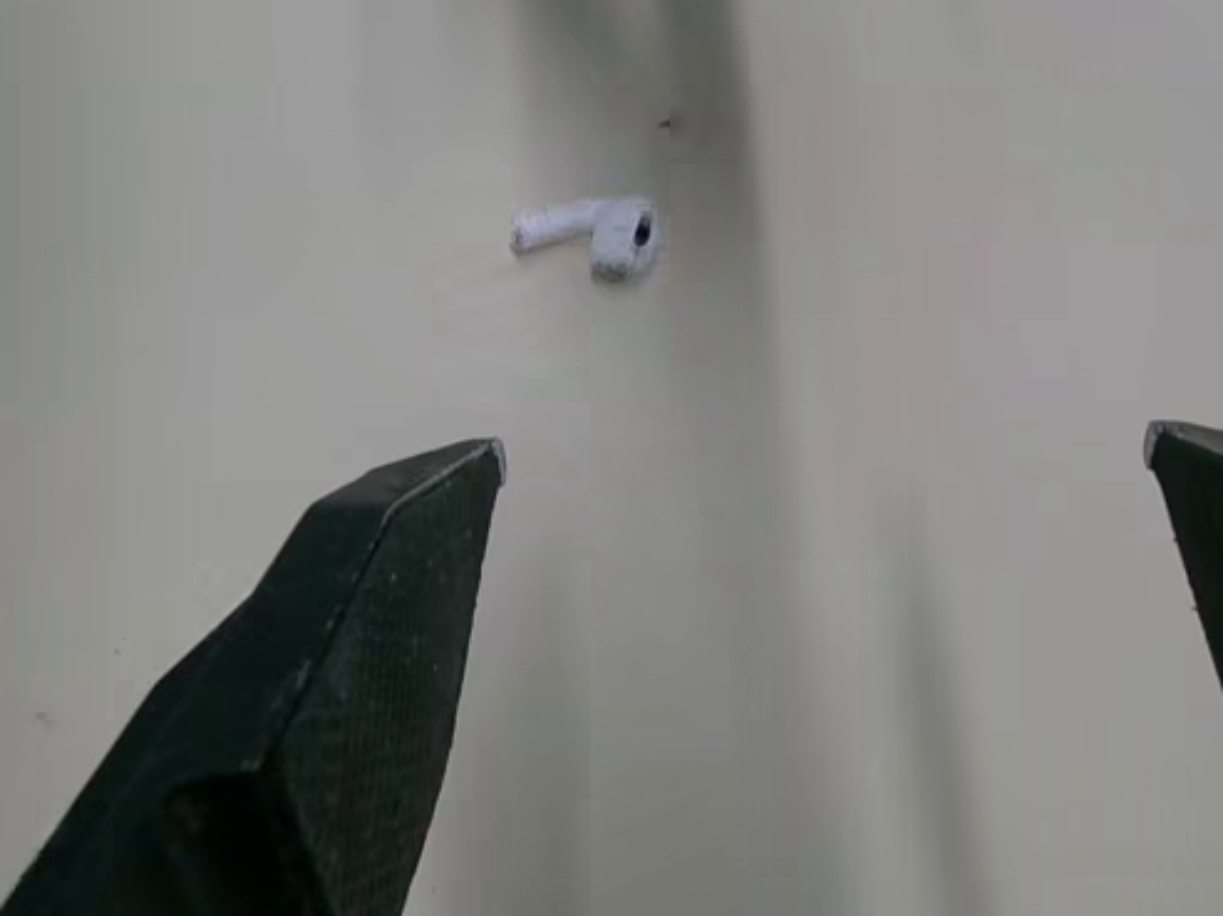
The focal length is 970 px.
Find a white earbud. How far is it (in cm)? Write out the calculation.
Position in the image: (618, 227)
Opposite edges: (512, 239), (658, 239)
Apparent span = 658 - 512 = 146 px
Actual span ≈ 3.2 cm
Depth = focal length · actual span / apparent span = 970 · 3.2 / 146 = 21.3 cm
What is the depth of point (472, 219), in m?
0.202
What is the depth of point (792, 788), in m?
0.197
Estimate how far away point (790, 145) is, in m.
0.229
